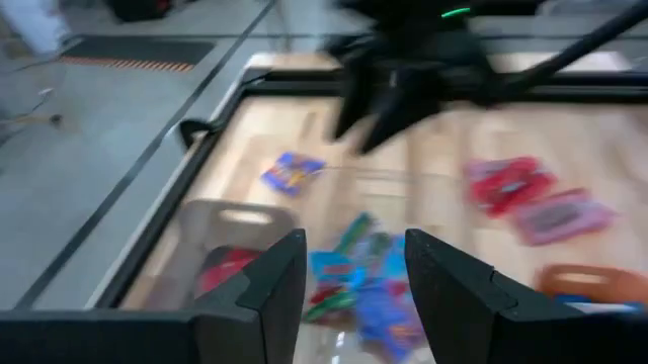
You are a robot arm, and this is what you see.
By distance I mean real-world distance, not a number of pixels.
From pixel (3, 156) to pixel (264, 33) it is 212.2 centimetres.
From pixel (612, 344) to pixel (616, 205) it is 49.8 centimetres.
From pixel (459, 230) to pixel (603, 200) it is 19.4 centimetres.
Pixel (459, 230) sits 40.5 centimetres from the camera.
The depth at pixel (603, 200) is 41.5 centimetres.
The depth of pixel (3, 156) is 206.3 centimetres.
